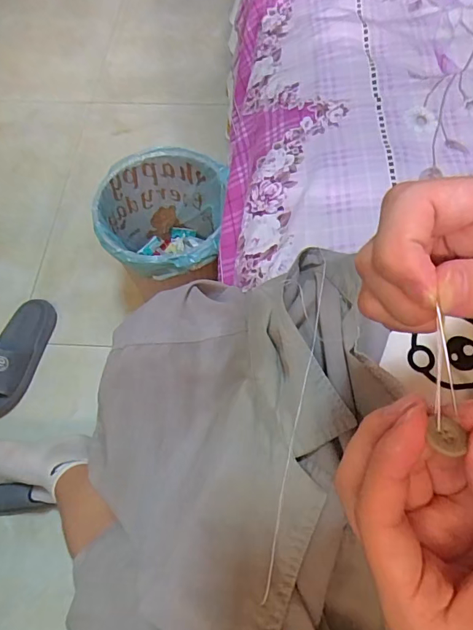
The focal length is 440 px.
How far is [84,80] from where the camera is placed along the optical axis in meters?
1.254

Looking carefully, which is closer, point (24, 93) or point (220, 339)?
point (220, 339)

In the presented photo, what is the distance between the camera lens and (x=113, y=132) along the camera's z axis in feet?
4.090

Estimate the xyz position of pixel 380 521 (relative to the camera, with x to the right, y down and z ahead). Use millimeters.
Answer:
(52, 75, 158)

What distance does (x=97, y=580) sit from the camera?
342 millimetres

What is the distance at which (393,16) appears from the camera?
0.718 meters

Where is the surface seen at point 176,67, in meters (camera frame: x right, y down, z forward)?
(-0.180, -0.741, 1.315)

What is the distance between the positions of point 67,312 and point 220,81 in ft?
2.601

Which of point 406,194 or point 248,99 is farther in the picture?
point 248,99

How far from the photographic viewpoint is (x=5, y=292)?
97.5 cm

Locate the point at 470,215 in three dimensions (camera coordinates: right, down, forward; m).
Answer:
(0.084, -0.036, 0.157)

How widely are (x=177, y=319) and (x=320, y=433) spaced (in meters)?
0.146

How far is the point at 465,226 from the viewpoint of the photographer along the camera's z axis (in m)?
0.161

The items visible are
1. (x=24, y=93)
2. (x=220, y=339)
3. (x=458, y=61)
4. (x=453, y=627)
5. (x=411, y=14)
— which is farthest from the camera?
(x=24, y=93)

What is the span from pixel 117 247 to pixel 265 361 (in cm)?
47.9

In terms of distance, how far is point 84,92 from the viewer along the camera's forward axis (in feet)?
4.098

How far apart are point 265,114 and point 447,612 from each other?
0.658 m

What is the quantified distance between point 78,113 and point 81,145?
0.332ft

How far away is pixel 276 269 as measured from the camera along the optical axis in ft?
1.736

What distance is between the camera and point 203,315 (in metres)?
0.363

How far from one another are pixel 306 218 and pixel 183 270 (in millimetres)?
264

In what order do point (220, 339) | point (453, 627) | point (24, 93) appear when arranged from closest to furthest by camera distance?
point (453, 627) → point (220, 339) → point (24, 93)

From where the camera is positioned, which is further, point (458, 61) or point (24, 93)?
point (24, 93)
